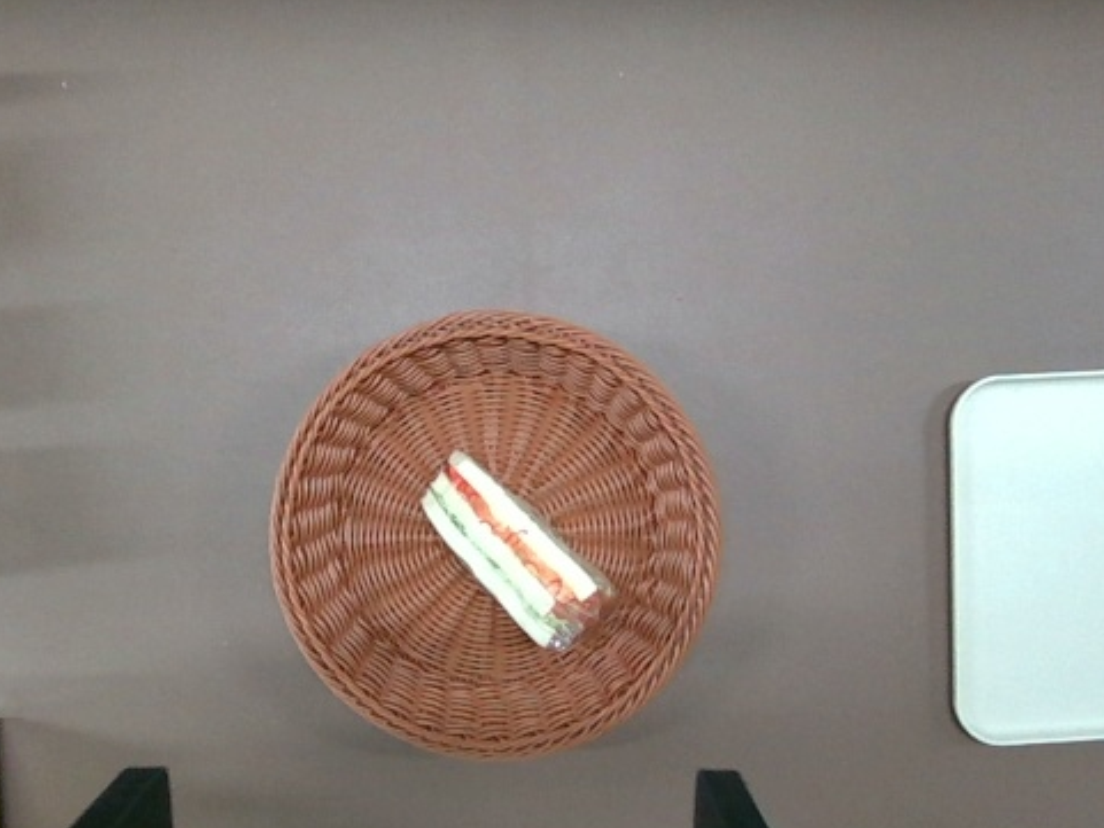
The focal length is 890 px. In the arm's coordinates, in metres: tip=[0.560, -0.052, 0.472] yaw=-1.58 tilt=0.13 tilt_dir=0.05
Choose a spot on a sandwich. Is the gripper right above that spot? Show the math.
Sandwich: pixel (512, 551)
Where the gripper would land: (489, 559)
Gap right in the picture ≈ 0.015 m
Gap up in the picture ≈ 0.006 m
Picture right, in the arm's axes = (cos(yaw), sin(yaw)) = (cos(-1.58), sin(-1.58)) = (-0.009, -1.000)
Picture up, in the arm's axes = (-sin(yaw), cos(yaw)) = (1.000, -0.009)
Move = gap right · picture right + gap up · picture up = 0.015 · (-0.009, -1.000) + 0.006 · (1.000, -0.009) = (0.006, -0.015) m
Goal = tip + move = (0.560, -0.052) + (0.006, -0.015) = (0.566, -0.067) m
Distance to move = √(0.006² + (-0.015)²) = 0.016 m
Lined up (within 0.02 m)? 0.016 < 0.02, so yes
